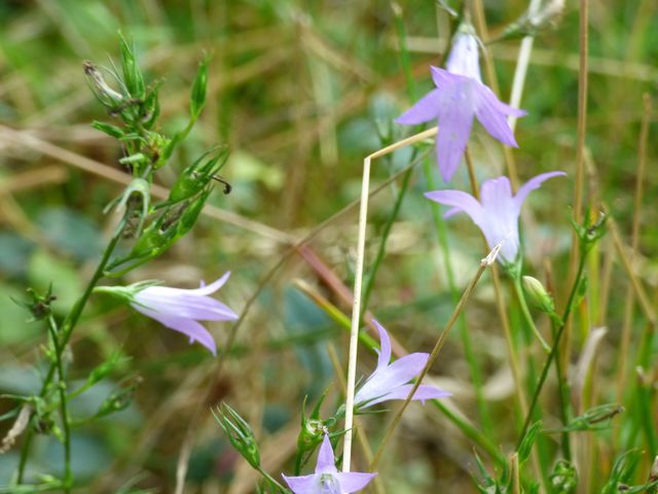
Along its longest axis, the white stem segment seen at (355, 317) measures 4.4 cm.
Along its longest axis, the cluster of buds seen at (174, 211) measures 2.3 cm.
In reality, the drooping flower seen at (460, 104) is 1.8 cm wide.
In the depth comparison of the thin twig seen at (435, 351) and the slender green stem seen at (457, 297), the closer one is the thin twig.
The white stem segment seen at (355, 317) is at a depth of 19.5 cm.
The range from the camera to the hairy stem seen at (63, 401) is 19.5 cm.
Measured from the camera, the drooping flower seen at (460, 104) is 20.0 cm away.
